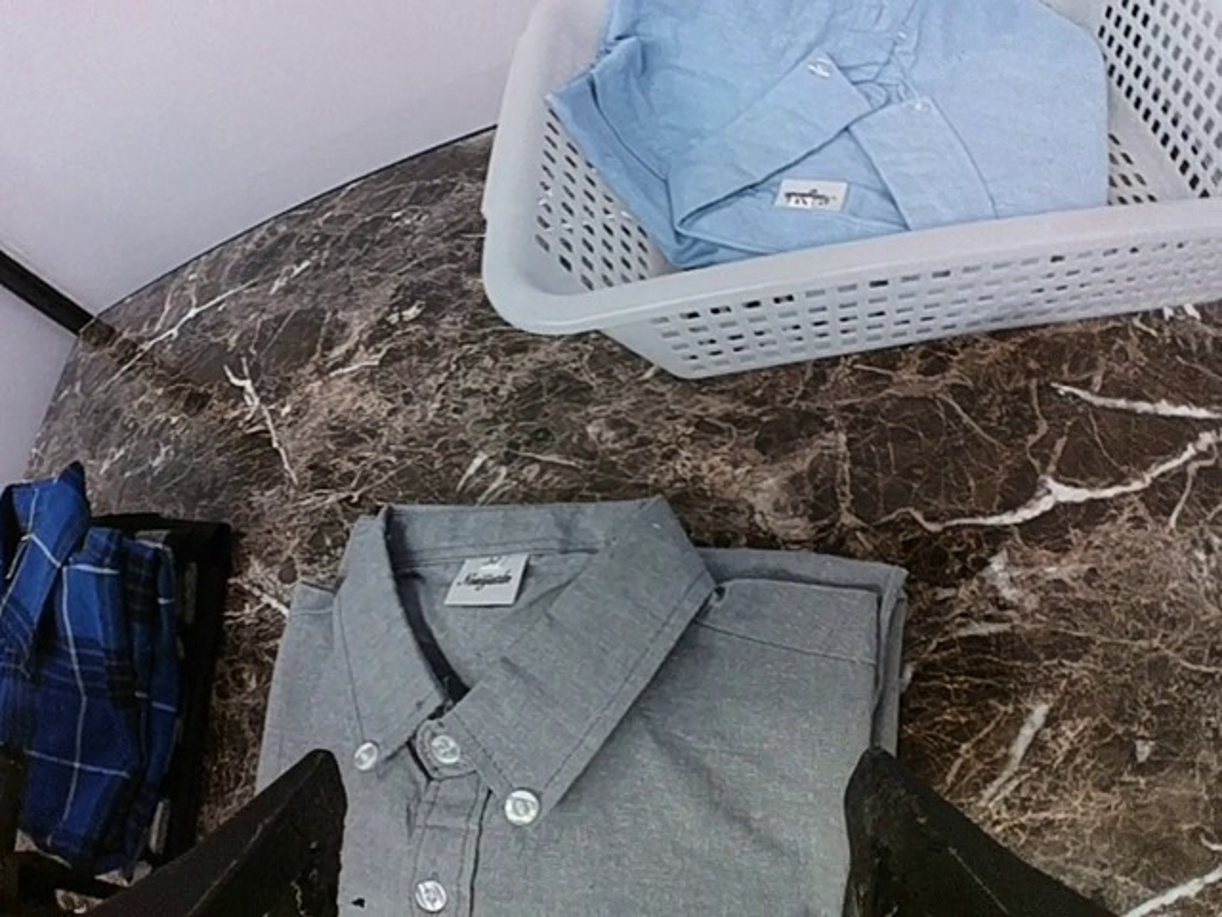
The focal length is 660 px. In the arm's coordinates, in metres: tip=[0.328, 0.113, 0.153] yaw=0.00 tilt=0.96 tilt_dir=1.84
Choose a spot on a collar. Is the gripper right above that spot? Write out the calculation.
Collar: pixel (541, 711)
Going straight down, the gripper lands at: (728, 773)
Error right in the picture ≈ -0.060 m
Error up in the picture ≈ 0.023 m
Picture right, in the arm's axes = (cos(yaw), sin(yaw)) = (cos(0.00), sin(0.00)) = (1.000, 0.000)
Picture up, in the arm's axes = (-sin(yaw), cos(yaw)) = (0.000, 1.000)
Move = error right * picture right + error up * picture up = -0.060 * (1.000, 0.000) + 0.023 * (0.000, 1.000) = (-0.060, 0.023) m
Target = tip + move = (0.328, 0.113) + (-0.060, 0.023) = (0.268, 0.136) m
Length of the move = sqrt((-0.060)^2 + 0.023^2) = 0.064 m
Lined up (within 0.02 m)? 0.064 >= 0.02, so no
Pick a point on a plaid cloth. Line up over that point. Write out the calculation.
Plaid cloth: pixel (86, 600)
Going straight down, the gripper lands at: (728, 773)
Error right in the picture ≈ -0.320 m
Error up in the picture ≈ 0.061 m
Picture right, in the arm's axes = (cos(yaw), sin(yaw)) = (cos(0.00), sin(0.00)) = (1.000, 0.000)
Picture up, in the arm's axes = (-sin(yaw), cos(yaw)) = (0.000, 1.000)
Move = error right * picture right + error up * picture up = -0.320 * (1.000, 0.000) + 0.061 * (0.000, 1.000) = (-0.320, 0.061) m
Target = tip + move = (0.328, 0.113) + (-0.320, 0.061) = (0.008, 0.174) m
Length of the move = sqrt((-0.320)^2 + 0.061^2) = 0.326 m
Already lined up (within 0.02 m)? 0.326 >= 0.02, so no
